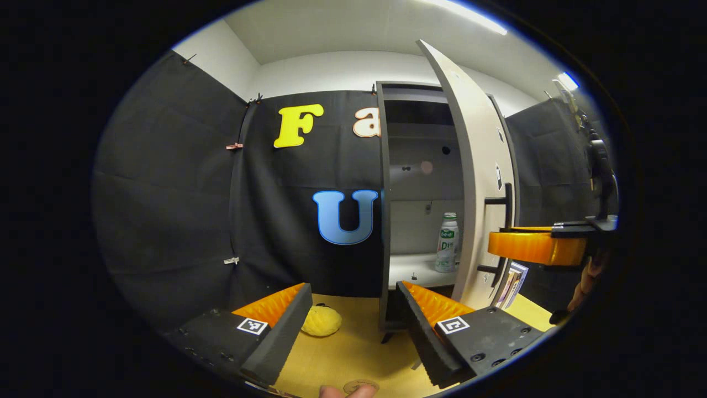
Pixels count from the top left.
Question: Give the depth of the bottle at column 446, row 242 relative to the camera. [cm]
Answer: 44.9 cm.

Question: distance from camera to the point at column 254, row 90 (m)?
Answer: 0.948 m.

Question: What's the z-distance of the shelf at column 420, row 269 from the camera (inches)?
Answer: 19.5 in.

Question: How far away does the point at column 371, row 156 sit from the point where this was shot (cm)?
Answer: 88.9 cm.

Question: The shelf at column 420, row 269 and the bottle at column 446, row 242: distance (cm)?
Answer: 13.3 cm.

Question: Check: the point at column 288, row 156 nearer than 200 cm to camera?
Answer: Yep.

